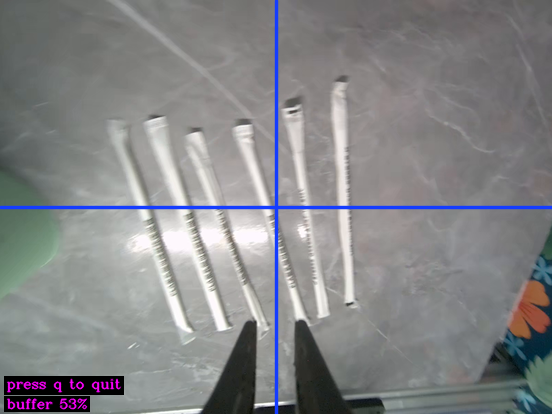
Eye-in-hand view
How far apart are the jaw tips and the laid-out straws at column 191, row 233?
Looks like 159 mm.
